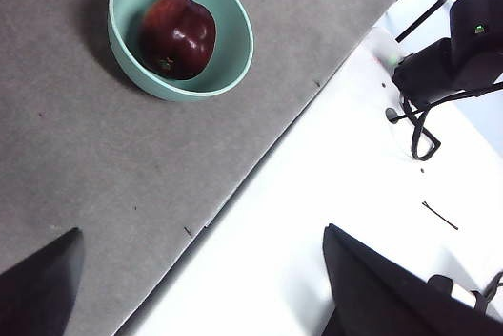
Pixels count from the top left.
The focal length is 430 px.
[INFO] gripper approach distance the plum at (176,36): 23.4 cm
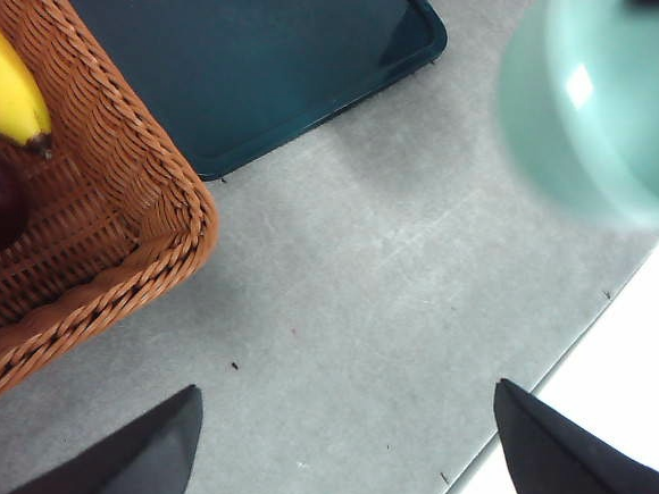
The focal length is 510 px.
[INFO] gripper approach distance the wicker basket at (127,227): 18.7 cm
